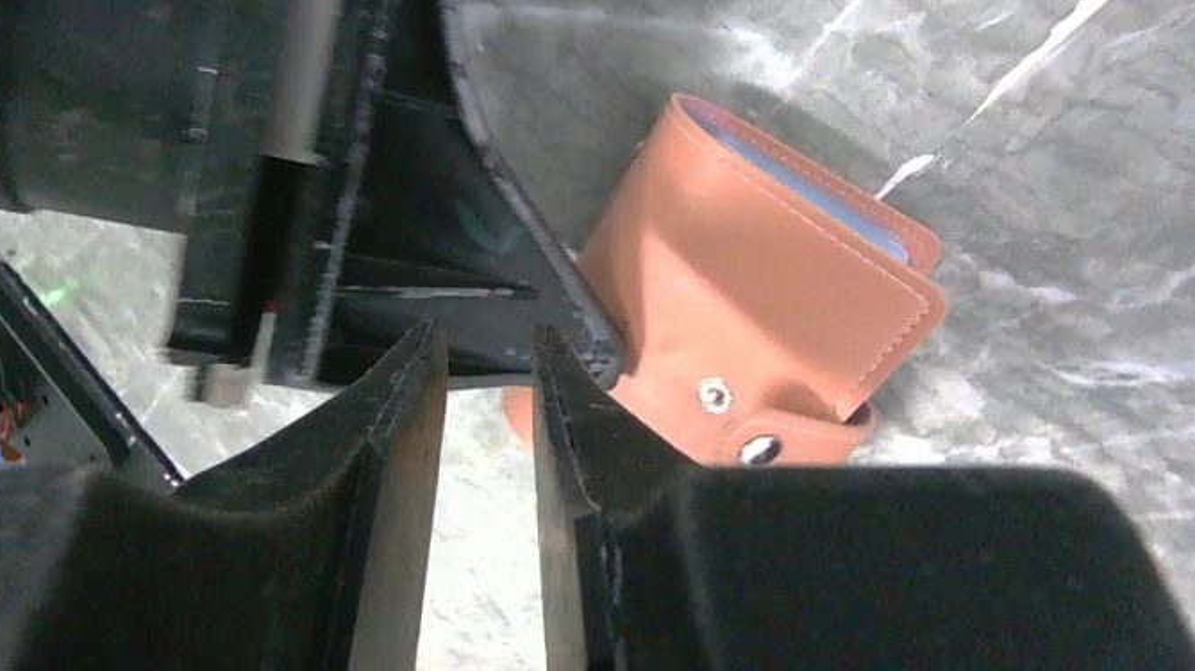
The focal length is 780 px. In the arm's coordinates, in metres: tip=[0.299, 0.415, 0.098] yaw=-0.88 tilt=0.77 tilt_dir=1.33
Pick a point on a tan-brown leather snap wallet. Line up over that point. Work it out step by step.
Tan-brown leather snap wallet: at (756, 270)
Spot straight below the gripper: (563, 286)
Gap right in the picture ≈ 0.037 m
Gap up in the picture ≈ 0.004 m
Picture right, in the arm's axes = (cos(yaw), sin(yaw)) = (cos(-0.88), sin(-0.88)) = (0.637, -0.771)
Picture up, in the arm's axes = (-sin(yaw), cos(yaw)) = (0.771, 0.637)
Move = gap right × picture right + gap up × picture up = 0.037 × (0.637, -0.771) + 0.004 × (0.771, 0.637) = (0.027, -0.026) m
New position = tip + move = (0.299, 0.415) + (0.027, -0.026) = (0.326, 0.389) m
Length of the move = √(0.027² + (-0.026)²) = 0.037 m
Lined up already (within 0.02 m)? 0.037 ≥ 0.02, so no
